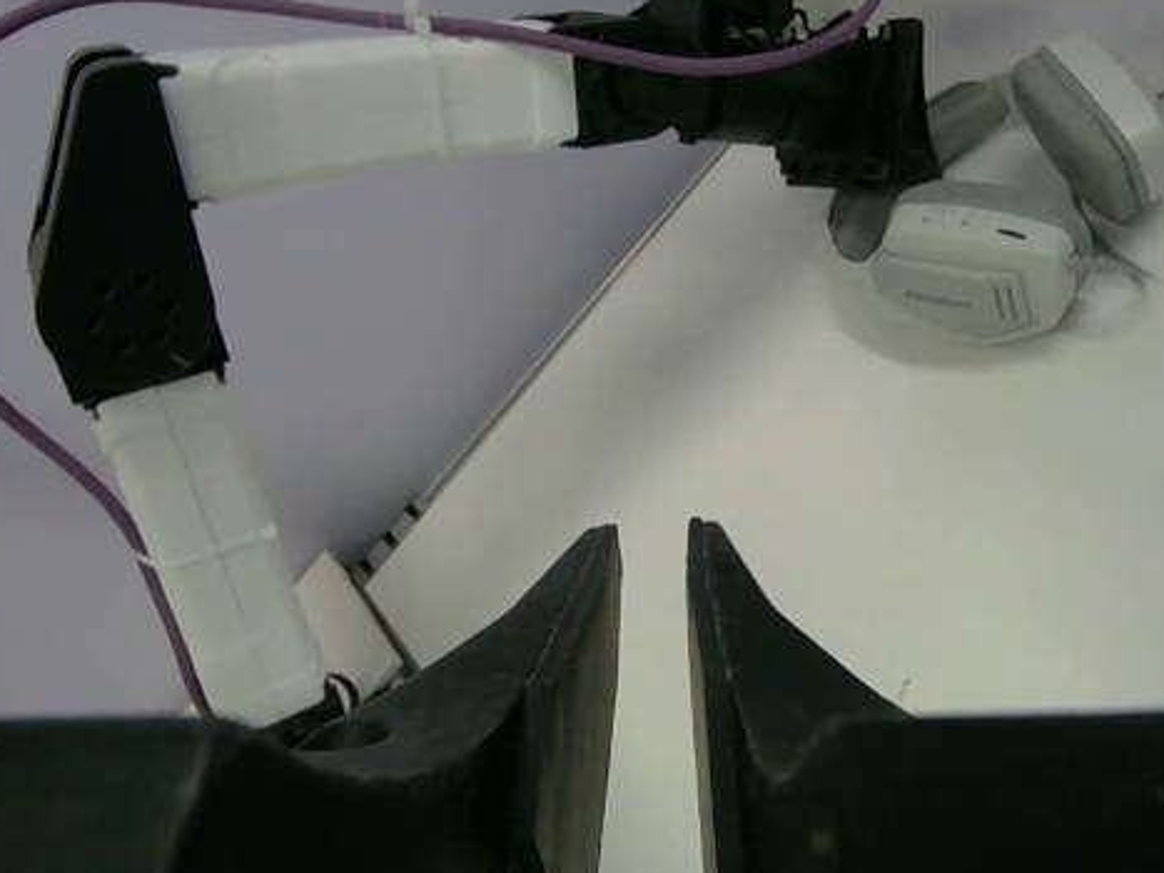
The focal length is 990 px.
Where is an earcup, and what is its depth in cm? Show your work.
Position in the image: (1100, 165)
Opposite edges: (1023, 62), (1138, 216)
Span in the image = √((1138 − 1023)² + (216 − 62)²) = 192 px
True span ≈ 10.3 cm
Distance from the camera = focal length × true span ÷ span in the image = 990 × 10.3 ÷ 192 = 53.1 cm
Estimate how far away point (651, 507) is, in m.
0.64
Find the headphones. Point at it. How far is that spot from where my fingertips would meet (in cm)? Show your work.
Where the fingertips would meet: pixel (653, 544), depth ≈ 14.9 cm
Headphones: pixel (990, 260), depth ≈ 49.9 cm
Forward = object depth − fingertip depth = 49.9 − 14.9 = 35.0 cm
Right of the fingertips ≈ 15.9 cm
Down from the fingertips ≈ -9.8 cm
Total distance = √(forward² + right² + down²) = √(35.0² + 15.9² + (-9.8)²) = 39.7 cm
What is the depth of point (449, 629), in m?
0.69
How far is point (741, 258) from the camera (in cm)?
73.4
